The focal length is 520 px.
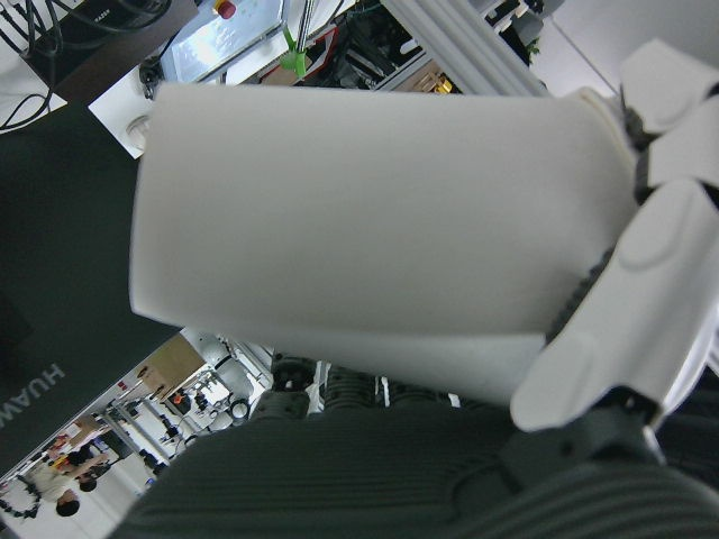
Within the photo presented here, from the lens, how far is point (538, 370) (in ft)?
0.266

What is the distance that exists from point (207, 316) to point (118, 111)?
0.943m

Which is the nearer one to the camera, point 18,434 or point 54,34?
point 18,434

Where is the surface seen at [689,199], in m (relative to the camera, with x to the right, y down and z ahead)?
(0.048, -0.011, 0.075)

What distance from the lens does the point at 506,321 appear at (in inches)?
4.00

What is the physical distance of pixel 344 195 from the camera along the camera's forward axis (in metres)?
0.102

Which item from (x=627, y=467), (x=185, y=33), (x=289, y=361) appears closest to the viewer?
(x=627, y=467)

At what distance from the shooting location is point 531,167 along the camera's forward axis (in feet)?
0.330

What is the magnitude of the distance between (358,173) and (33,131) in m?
0.681

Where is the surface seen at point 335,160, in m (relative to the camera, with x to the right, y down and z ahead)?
(-0.005, -0.022, 0.103)

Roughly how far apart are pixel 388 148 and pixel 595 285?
46 mm

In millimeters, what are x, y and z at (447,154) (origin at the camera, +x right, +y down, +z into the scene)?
(17, -23, 102)

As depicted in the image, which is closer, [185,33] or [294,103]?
[294,103]

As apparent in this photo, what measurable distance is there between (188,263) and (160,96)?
0.121ft

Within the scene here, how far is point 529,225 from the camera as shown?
0.325 ft

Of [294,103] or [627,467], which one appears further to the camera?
[294,103]

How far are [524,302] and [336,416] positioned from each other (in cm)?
4.2

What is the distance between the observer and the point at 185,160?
0.347 ft

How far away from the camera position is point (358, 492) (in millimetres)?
72

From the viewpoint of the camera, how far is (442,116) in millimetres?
104

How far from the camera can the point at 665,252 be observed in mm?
74

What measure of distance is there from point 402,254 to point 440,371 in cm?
2.8

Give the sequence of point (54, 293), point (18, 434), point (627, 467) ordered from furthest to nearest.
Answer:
point (54, 293), point (18, 434), point (627, 467)
